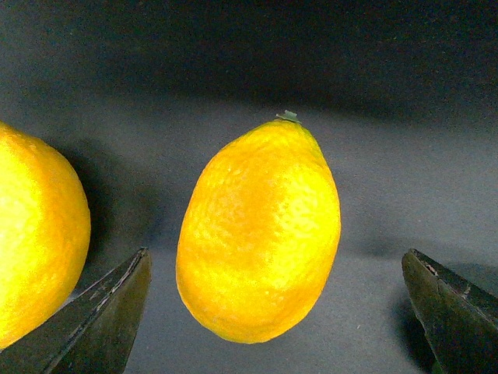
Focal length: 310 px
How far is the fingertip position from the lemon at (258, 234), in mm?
About 13 mm.
